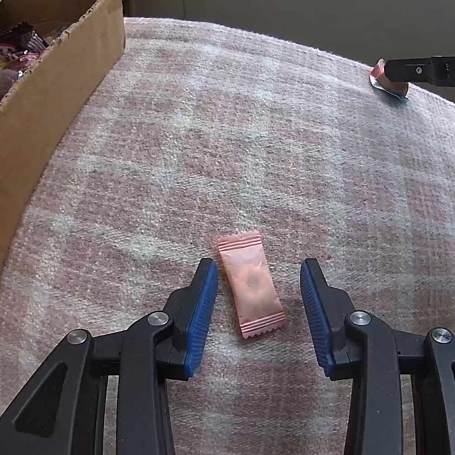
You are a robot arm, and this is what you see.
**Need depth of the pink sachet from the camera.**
12.1 centimetres

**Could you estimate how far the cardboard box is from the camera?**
10.6 centimetres

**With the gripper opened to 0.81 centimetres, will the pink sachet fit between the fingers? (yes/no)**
no

